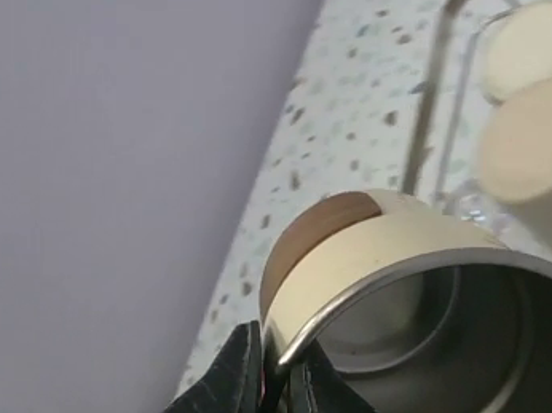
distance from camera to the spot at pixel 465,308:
19 centimetres
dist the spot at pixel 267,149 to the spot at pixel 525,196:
58 centimetres
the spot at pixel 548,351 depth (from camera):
16 centimetres
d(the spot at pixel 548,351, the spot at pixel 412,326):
4 centimetres
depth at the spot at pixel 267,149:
83 centimetres
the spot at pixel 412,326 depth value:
20 centimetres
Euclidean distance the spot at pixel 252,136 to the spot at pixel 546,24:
50 centimetres
